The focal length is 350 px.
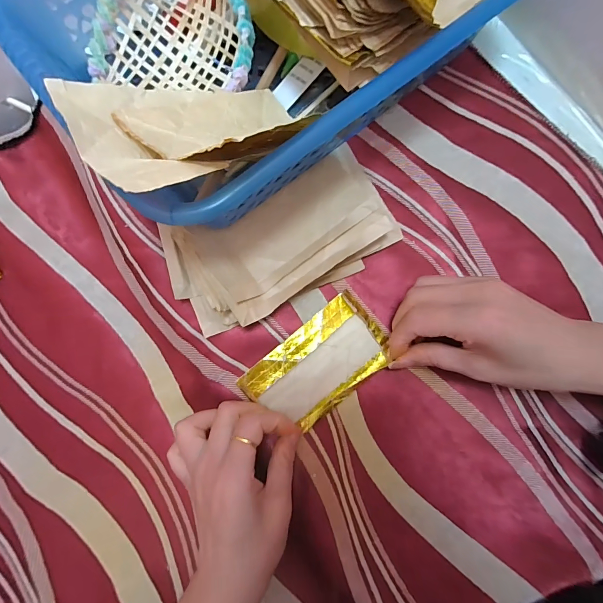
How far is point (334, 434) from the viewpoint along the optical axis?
0.858 feet

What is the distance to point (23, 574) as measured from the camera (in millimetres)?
265

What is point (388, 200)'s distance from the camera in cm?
28.6

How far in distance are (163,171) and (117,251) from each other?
158 mm

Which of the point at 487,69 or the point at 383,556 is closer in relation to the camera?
the point at 383,556

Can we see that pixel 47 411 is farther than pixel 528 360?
Yes

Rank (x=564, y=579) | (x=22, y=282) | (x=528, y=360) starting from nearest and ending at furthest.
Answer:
(x=528, y=360) → (x=564, y=579) → (x=22, y=282)

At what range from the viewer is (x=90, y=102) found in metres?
0.203

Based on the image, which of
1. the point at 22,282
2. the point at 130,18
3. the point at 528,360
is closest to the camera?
the point at 528,360

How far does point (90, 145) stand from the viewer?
0.189 meters

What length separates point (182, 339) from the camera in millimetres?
278

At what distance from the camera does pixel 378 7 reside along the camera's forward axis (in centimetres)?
21.8

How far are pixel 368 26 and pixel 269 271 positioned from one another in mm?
174

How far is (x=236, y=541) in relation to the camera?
0.204 metres

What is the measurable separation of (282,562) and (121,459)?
0.479 feet

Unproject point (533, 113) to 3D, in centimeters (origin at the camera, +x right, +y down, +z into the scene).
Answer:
(19.3, -15.6, 29.0)

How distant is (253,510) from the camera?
207mm

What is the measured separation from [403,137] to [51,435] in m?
0.379

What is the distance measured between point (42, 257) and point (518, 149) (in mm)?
412

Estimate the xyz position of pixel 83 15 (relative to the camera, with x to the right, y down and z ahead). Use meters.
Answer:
(-0.167, -0.219, 0.266)

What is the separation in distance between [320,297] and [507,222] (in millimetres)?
163

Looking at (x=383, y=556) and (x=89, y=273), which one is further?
(x=89, y=273)

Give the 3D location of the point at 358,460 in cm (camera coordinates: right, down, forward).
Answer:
(4.2, 11.7, 25.7)
